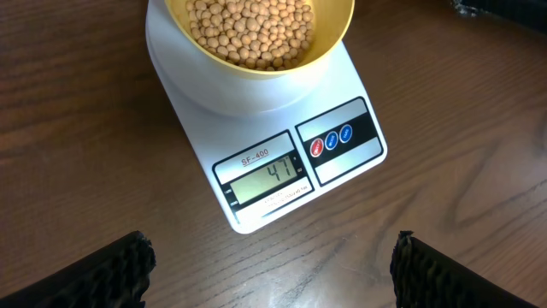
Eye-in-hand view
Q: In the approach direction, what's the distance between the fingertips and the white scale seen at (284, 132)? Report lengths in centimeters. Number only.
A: 14.0
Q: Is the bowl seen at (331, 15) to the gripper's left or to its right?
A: right
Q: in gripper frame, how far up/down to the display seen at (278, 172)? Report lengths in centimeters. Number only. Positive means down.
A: 4.1
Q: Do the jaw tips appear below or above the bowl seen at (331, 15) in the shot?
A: Below.
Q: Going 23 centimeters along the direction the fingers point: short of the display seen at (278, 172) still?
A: No.
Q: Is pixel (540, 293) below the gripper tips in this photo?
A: Yes.
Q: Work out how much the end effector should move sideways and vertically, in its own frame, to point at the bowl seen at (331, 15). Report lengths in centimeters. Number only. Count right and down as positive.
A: [3.9, -7.4]
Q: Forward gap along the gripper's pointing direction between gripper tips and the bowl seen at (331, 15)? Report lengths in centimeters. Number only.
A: 14.9
